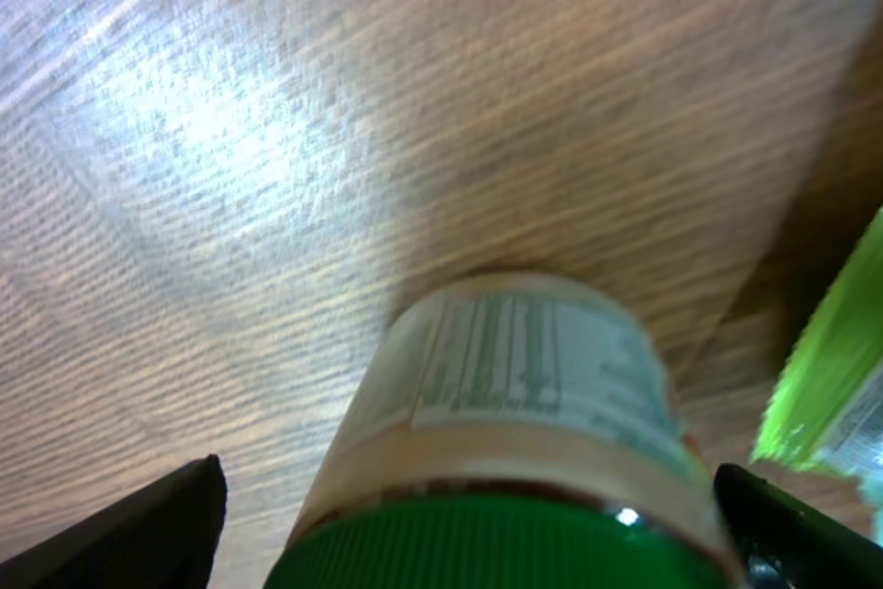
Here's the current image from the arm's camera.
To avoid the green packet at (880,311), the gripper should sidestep left.
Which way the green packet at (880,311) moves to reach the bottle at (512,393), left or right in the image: left.
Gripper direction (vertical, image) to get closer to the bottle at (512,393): up.
